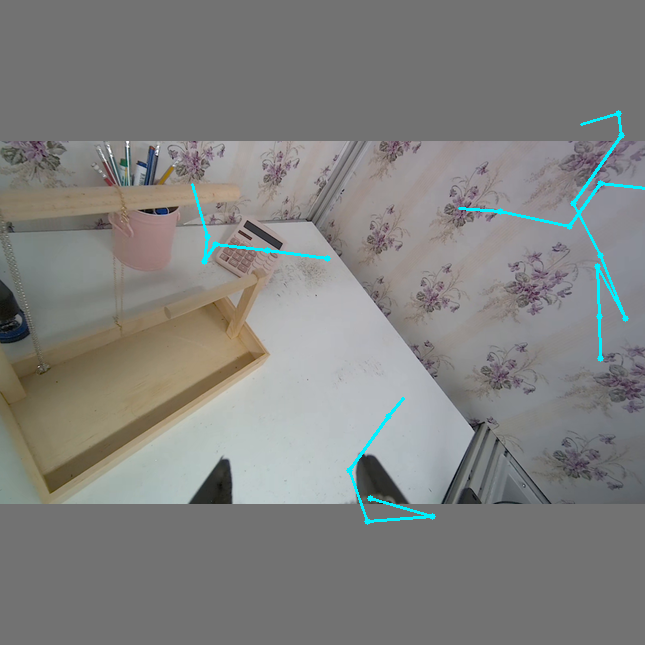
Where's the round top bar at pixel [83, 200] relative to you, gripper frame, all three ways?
left 15.7 cm, up 6.8 cm, forward 15.0 cm
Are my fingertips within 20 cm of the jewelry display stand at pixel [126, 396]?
no
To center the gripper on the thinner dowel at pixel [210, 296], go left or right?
left
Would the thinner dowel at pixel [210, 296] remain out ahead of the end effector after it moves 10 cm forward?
yes
